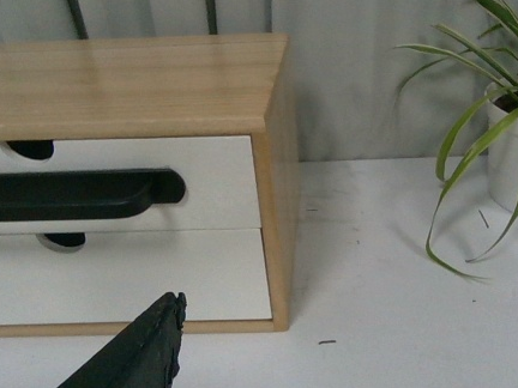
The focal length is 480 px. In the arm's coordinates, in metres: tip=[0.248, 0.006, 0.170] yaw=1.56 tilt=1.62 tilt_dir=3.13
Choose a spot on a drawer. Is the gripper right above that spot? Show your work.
Drawer: pixel (216, 174)
Going straight down, the gripper lands: below the picture
Offset right in the picture ≈ -0.082 m
Offset up in the picture ≈ 0.224 m
Picture right, in the arm's axes = (cos(yaw), sin(yaw)) = (cos(1.56), sin(1.56)) = (0.011, 1.000)
Picture up, in the arm's axes = (-sin(yaw), cos(yaw)) = (-1.000, 0.011)
Move = offset right * picture right + offset up * picture up = -0.082 * (0.011, 1.000) + 0.224 * (-1.000, 0.011) = (-0.225, -0.080) m
Target = tip + move = (0.248, 0.006) + (-0.225, -0.080) = (0.023, -0.074) m
Length of the move = sqrt((-0.225)^2 + (-0.080)^2) = 0.239 m
Lined up (within 0.02 m)? 0.239 >= 0.02, so no
